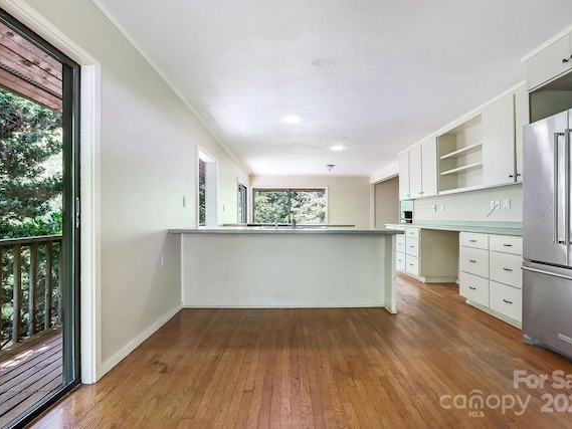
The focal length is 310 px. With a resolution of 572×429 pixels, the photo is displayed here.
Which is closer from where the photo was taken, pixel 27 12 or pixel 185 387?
pixel 27 12

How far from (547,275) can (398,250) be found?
3533 millimetres

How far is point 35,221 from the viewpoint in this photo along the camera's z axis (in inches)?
76.4

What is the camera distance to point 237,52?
2488 millimetres

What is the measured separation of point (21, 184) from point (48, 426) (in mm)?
1321

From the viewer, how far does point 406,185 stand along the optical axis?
5784 mm

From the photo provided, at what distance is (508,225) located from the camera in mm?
3372

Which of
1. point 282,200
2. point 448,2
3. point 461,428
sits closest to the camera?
point 461,428

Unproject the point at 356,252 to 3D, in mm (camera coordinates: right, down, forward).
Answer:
(826, 446, 3559)

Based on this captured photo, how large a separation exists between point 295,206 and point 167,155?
6.54 metres

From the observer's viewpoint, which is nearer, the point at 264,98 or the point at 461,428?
the point at 461,428

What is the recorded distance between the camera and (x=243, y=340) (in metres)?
2.63

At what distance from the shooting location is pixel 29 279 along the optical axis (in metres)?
2.28

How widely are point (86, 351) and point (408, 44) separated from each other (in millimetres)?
3108

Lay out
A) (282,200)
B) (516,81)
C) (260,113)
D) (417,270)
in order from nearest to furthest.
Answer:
(516,81) < (260,113) < (417,270) < (282,200)

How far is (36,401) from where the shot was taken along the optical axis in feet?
5.87

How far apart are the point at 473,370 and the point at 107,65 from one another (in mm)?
3247

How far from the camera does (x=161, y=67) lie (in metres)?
2.80

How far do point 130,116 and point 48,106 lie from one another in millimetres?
521

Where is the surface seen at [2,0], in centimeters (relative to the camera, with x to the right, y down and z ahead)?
(-124, -94, 139)

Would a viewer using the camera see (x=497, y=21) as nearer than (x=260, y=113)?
Yes

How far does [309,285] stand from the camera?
3583 mm

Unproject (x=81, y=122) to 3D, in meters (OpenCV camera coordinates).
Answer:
(-1.26, -0.57, 1.94)
